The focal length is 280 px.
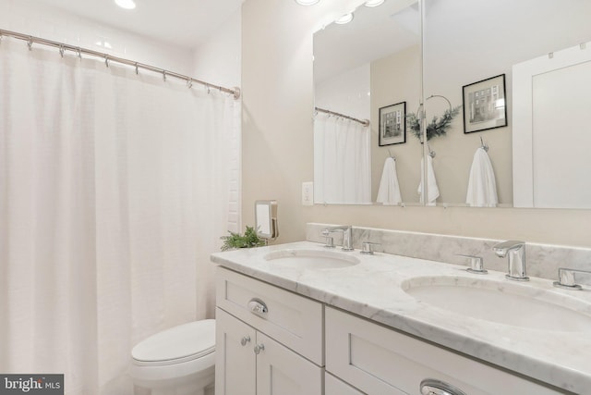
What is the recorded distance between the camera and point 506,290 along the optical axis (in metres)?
0.73

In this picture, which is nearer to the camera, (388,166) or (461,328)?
(461,328)

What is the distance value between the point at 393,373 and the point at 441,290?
1.14 feet

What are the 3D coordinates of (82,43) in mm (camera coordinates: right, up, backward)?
(-1506, 1091, -2000)

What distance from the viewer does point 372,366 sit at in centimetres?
59

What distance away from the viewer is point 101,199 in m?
1.48

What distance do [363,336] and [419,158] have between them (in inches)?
29.5

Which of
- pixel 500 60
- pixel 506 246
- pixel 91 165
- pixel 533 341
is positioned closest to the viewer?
pixel 533 341

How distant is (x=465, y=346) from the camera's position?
451mm

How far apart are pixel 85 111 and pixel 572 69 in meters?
1.96

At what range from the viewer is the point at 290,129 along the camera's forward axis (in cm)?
163

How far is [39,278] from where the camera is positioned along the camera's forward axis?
52.9 inches

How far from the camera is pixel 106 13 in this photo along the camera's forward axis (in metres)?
1.98

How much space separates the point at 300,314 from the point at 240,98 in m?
1.67

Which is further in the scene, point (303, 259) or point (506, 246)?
point (303, 259)

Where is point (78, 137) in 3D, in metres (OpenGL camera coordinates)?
(-1.10, 0.30, -1.43)

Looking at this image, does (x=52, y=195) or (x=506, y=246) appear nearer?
(x=506, y=246)

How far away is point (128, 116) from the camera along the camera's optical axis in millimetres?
1562

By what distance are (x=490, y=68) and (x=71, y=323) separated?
2.10 meters

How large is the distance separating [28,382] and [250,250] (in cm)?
123

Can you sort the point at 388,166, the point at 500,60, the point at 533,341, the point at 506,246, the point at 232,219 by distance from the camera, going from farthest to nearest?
the point at 232,219, the point at 388,166, the point at 500,60, the point at 506,246, the point at 533,341

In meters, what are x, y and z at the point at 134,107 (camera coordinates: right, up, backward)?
(-0.90, 0.50, -1.58)

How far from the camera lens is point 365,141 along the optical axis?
1.28 meters
